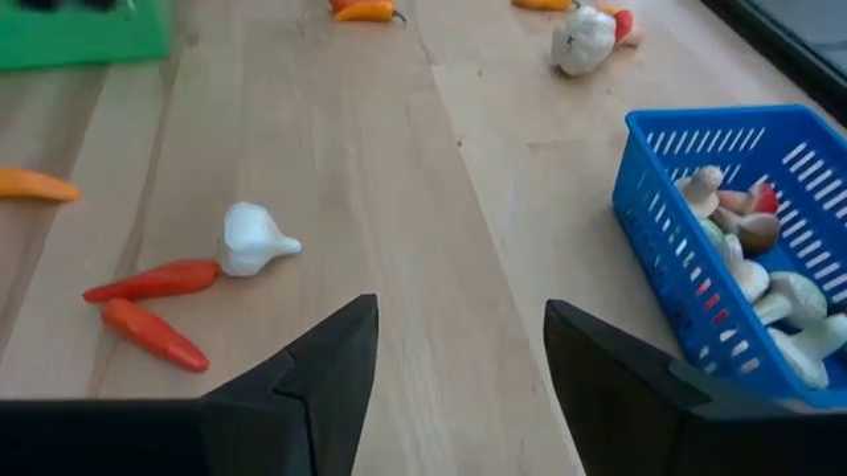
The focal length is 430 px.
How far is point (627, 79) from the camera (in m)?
0.343
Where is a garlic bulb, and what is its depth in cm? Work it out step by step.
Pixel: (257, 242)
Opposite edges: (235, 204), (265, 264)
Span in pixels = √((265 − 235)² + (264 − 204)²) = 67 px
True span ≈ 3.3 cm
Depth = focal length × true span ÷ span in pixels = 430 × 3.3 ÷ 67 = 21.2 cm
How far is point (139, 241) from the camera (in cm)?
22.7
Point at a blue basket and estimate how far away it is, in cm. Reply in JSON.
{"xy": [772, 143], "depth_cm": 24.6}
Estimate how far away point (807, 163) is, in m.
0.234
